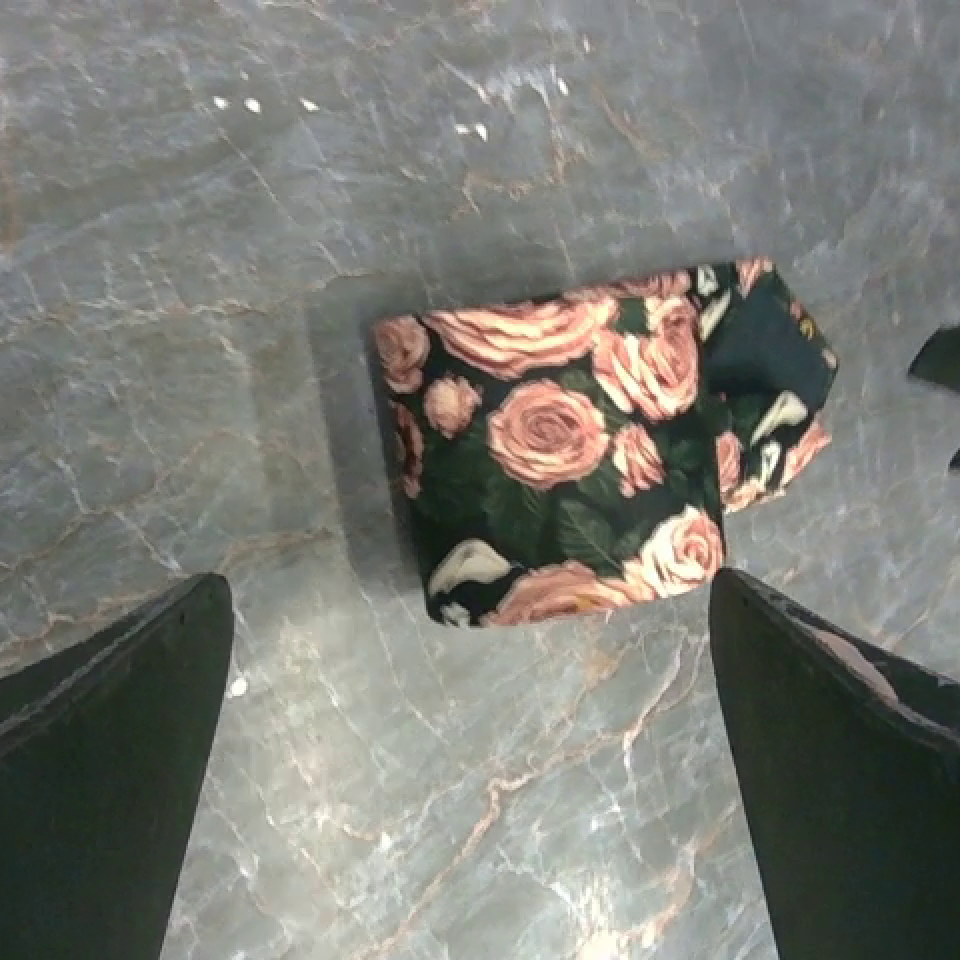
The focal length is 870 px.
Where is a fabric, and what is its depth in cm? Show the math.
Position in the image: (609, 405)
Opposite edges: (594, 286), (646, 601)
Span in pixels = √((646 - 594)² + (601 - 286)²) = 319 px
Real span ≈ 6.7 cm
Depth = focal length × real span / span in pixels = 870 × 6.7 / 319 = 18.3 cm
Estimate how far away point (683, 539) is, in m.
0.188
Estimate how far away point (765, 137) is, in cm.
28.1
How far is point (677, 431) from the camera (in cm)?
19.1
